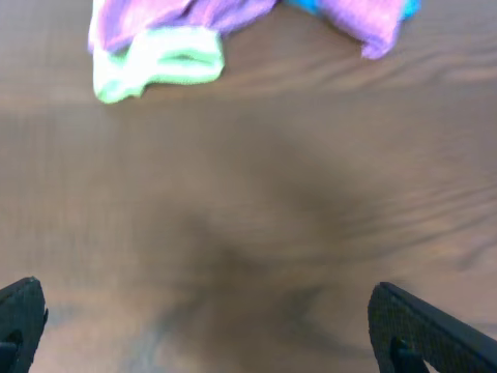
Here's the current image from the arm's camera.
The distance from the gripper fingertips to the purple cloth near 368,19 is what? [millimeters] 344mm
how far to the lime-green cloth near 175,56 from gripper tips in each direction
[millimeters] left 27mm, up 51mm, forward 256mm
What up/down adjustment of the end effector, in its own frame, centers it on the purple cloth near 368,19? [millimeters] up 83mm
